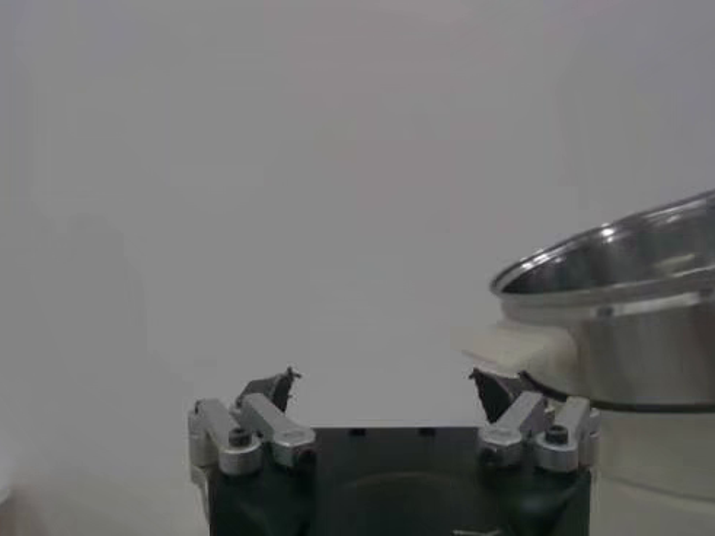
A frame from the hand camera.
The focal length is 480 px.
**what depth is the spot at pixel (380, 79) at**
approx. 624 mm

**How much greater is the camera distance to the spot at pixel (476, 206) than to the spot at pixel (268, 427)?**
approx. 480 mm

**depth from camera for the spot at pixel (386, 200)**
approx. 632 mm

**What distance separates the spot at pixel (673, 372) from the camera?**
approx. 238 mm

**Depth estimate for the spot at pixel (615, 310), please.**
approx. 250 mm

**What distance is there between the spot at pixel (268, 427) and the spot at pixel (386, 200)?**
approx. 496 mm

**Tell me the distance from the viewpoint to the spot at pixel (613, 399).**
approx. 263 mm

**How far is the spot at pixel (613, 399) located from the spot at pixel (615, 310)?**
approx. 53 mm

